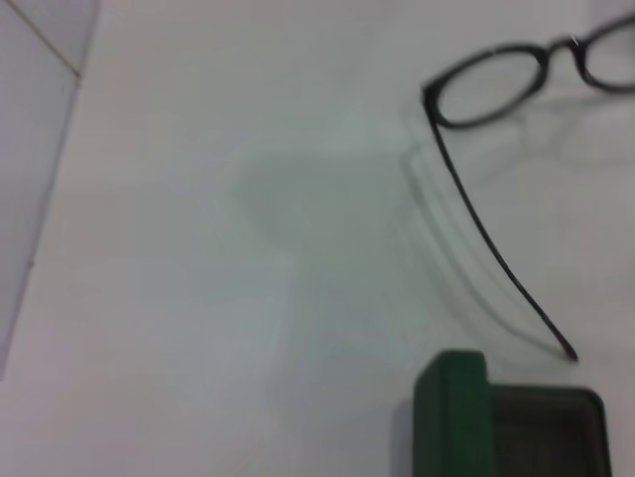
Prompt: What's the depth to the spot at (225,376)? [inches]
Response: 12.7in.

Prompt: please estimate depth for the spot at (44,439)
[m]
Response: 0.331m from the camera.

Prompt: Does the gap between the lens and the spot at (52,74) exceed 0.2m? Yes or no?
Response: Yes.

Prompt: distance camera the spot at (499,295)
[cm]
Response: I'd say 30.5cm.

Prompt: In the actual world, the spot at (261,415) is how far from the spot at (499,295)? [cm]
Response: I get 13.5cm.

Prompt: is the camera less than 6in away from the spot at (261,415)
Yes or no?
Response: No.

